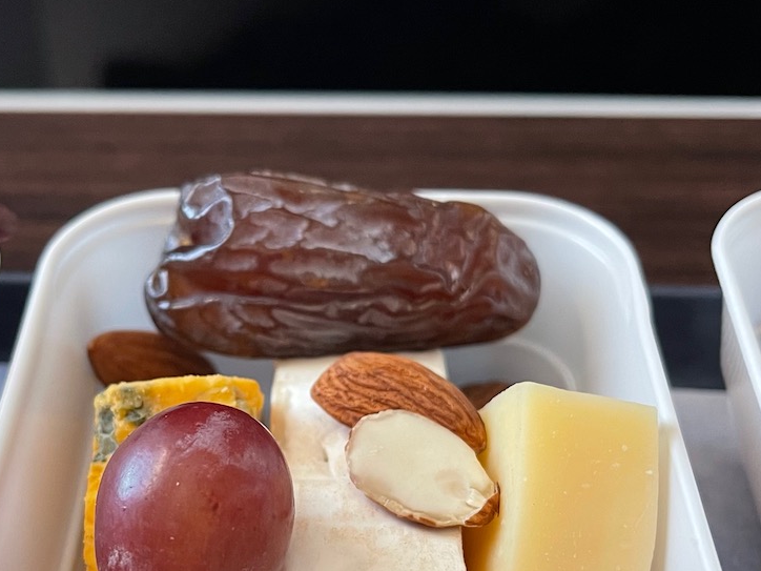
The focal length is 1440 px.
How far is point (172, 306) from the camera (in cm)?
20.5
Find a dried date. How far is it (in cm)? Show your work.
Position in the image: (334, 269)
Opposite edges: (158, 266), (536, 276)
Size in pixels = √((536 − 158)² + (276 − 266)²) = 378 px
True size ≈ 5.2 cm
Depth = focal length × true size ÷ size in pixels = 1440 × 5.2 ÷ 378 = 19.8 cm
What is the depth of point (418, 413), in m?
0.181
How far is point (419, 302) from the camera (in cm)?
19.7
